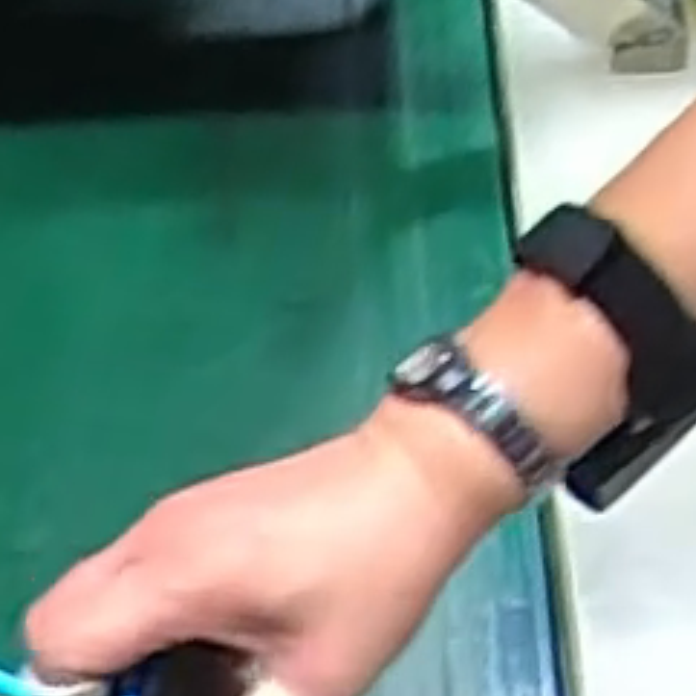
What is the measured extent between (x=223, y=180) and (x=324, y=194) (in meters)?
0.054

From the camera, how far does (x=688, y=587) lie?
67.5 cm

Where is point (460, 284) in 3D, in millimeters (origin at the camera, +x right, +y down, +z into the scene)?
(57, -32, 825)

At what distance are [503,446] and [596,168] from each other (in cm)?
45.5

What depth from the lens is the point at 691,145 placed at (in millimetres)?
457

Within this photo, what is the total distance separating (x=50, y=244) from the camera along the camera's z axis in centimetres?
84.0

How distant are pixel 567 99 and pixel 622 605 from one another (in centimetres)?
30.0

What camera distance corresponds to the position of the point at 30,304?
81.7cm

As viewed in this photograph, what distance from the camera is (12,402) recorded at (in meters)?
0.787

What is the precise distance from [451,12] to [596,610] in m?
0.423

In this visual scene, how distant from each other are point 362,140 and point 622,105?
0.141m

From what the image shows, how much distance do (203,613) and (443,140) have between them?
0.514 m

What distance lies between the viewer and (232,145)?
0.868 metres

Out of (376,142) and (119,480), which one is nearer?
(119,480)

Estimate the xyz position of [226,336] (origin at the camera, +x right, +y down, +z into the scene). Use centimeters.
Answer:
(-6.0, -0.6, 80.4)

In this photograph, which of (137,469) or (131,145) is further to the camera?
(131,145)

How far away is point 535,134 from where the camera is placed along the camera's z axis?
865 mm

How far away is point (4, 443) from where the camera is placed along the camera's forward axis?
778mm

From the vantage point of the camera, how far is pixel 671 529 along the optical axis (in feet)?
2.256

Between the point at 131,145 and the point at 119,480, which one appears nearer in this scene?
the point at 119,480

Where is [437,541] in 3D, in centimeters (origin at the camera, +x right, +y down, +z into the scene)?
(2.4, 5.2, 44.2)
